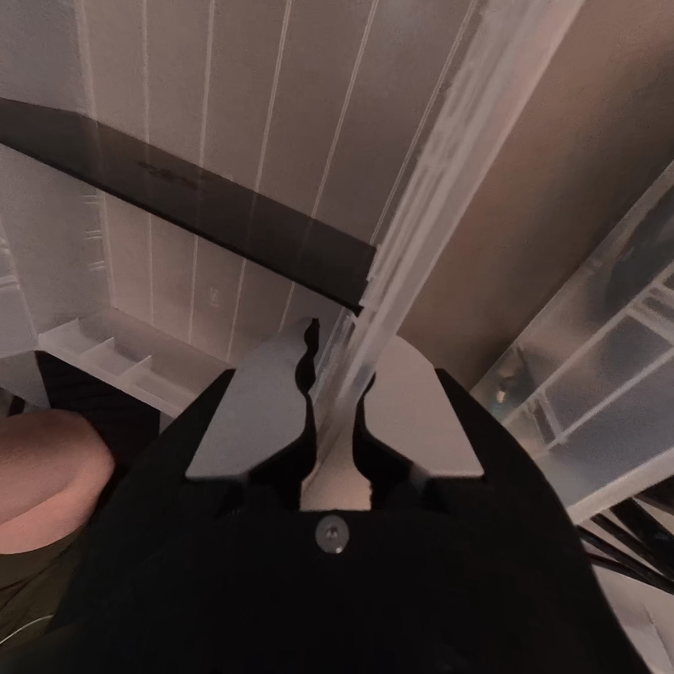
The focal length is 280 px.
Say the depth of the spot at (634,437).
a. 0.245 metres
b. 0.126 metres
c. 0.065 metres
c.
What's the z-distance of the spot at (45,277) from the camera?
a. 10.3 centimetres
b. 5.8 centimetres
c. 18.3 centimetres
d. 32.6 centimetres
c.
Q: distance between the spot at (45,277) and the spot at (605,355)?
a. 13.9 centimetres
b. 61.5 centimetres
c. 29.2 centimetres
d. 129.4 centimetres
c.
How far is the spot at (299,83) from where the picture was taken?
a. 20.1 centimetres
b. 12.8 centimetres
b.
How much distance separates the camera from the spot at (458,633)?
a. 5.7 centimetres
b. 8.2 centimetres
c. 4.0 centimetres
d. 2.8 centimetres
c.
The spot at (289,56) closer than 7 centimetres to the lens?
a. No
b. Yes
a.
